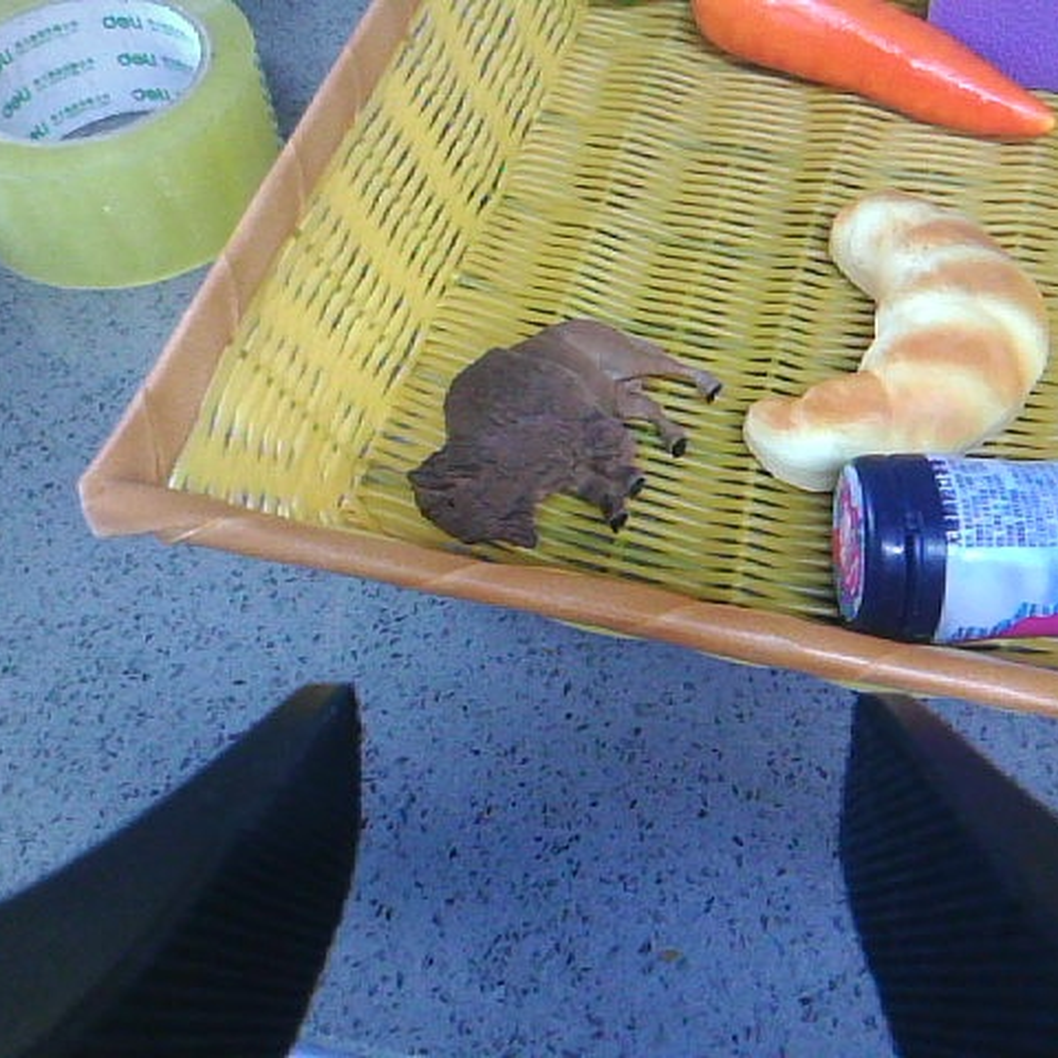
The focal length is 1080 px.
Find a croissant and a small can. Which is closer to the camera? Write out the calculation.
Croissant: at (911, 342), depth ~ 30.2 cm
Small can: at (1023, 547), depth ~ 25.5 cm
Comparison: 25.5 < 30.2
Closer: small can
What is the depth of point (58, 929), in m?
0.068
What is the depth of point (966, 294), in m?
0.304
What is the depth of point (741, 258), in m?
0.361
